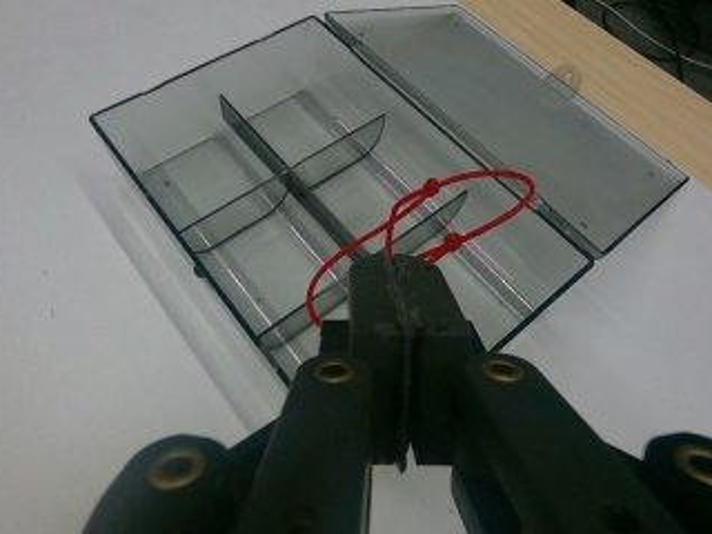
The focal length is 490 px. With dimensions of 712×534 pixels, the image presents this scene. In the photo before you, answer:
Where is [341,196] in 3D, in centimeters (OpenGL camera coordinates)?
(-0.7, 3.6, -24.5)

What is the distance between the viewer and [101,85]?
274mm

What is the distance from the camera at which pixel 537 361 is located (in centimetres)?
21.3

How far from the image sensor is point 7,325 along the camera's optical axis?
20.4 cm

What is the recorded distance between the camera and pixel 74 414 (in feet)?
0.620

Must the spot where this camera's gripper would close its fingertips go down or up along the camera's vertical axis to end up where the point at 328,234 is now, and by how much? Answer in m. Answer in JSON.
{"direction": "up", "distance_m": 0.022}

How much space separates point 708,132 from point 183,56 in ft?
1.103

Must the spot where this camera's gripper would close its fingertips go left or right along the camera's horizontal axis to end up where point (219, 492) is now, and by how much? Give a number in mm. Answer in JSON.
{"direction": "left", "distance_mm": 23}

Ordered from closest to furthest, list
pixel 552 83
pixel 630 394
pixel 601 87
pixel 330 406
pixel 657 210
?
pixel 330 406
pixel 630 394
pixel 657 210
pixel 552 83
pixel 601 87

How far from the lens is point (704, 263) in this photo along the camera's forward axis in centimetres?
24.4

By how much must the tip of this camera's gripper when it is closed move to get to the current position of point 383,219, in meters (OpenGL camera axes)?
(0.007, 0.030, -0.129)

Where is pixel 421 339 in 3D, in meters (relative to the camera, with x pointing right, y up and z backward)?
(0.011, -0.012, -0.078)

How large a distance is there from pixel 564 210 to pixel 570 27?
7.14 inches

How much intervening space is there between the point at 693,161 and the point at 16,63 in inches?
16.24

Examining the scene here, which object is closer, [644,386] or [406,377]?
[406,377]

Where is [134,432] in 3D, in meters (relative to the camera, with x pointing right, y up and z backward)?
(-0.087, -0.065, -0.188)

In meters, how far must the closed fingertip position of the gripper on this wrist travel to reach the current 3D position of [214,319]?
0.122

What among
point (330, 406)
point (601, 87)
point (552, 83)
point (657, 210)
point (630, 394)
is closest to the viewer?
point (330, 406)

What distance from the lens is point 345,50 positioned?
24.4cm

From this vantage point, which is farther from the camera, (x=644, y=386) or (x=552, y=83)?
(x=552, y=83)

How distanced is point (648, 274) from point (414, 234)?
0.120 m

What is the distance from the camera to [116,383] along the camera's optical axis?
0.196 metres

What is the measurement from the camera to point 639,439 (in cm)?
20.0

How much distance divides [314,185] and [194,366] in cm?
10.6

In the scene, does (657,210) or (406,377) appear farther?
(657,210)

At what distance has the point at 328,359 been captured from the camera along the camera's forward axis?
0.251 ft

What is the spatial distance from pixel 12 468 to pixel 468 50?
32.0 centimetres
